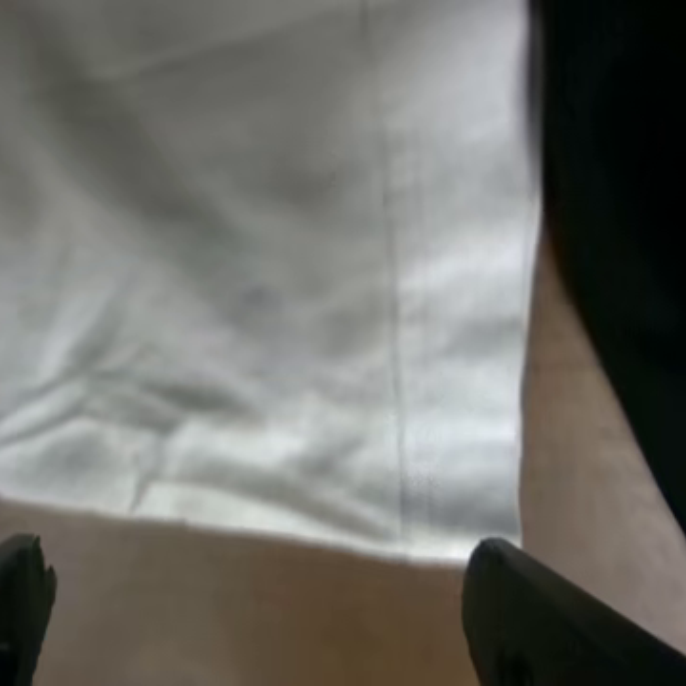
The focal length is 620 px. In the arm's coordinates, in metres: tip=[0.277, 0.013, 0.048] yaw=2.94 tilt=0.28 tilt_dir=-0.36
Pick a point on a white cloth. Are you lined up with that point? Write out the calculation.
White cloth: at (94, 246)
Going straight down, the gripper lands at: (323, 404)
Error right in the image ≈ -0.056 m
Error up in the image ≈ 0.033 m
Image right, in the arm's axes = (cos(yaw), sin(yaw)) = (cos(2.94), sin(2.94)) = (-0.980, 0.200)
Image up, in the arm's axes = (-sin(yaw), cos(yaw)) = (-0.200, -0.980)
Move = error right × image right + error up × image up = -0.056 × (-0.980, 0.200) + 0.033 × (-0.200, -0.980) = (0.048, -0.044) m
Goal = tip + move = (0.277, 0.013) + (0.048, -0.044) = (0.325, -0.031) m
Length of the move = √(0.048² + (-0.044)²) = 0.065 m
Lined up (within 0.02 m)? 0.065 ≥ 0.02, so no
